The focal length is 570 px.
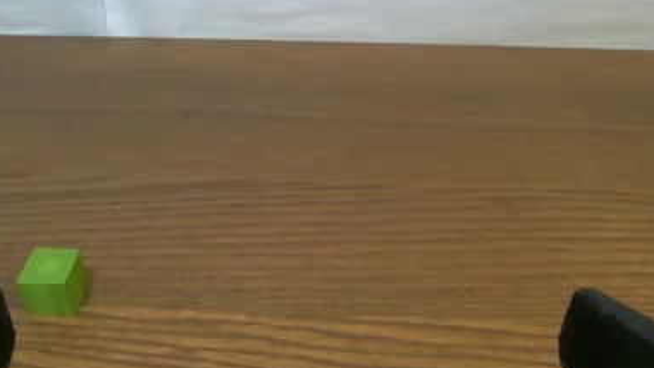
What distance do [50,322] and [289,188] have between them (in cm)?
18.1

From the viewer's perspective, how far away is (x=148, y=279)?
33.2 cm

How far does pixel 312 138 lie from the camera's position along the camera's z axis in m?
0.467

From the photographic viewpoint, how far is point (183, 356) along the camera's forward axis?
29.1cm

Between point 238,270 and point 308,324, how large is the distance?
0.188 feet

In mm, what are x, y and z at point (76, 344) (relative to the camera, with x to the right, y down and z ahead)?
(-132, 84, 291)

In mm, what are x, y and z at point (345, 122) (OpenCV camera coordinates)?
(15, -53, 490)

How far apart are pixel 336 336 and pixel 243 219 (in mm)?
111

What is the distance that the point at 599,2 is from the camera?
61.5 cm

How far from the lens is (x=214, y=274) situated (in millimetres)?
339

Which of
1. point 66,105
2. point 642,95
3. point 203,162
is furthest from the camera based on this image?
point 642,95

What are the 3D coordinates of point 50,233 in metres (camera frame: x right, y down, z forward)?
(-0.182, 0.032, 0.360)

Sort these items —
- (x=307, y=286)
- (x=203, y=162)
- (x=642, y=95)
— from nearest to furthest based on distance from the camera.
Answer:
(x=307, y=286) < (x=203, y=162) < (x=642, y=95)

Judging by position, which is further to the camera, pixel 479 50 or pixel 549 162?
pixel 479 50

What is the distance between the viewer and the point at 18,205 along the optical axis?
380mm

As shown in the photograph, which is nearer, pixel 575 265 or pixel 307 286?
pixel 307 286

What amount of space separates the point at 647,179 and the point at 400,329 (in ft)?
0.823

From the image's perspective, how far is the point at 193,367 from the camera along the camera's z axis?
285 millimetres

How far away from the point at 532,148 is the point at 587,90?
0.449 feet

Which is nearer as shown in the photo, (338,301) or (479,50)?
(338,301)

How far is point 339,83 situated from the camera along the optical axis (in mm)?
551

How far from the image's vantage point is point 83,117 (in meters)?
0.476

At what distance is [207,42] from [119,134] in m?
0.199
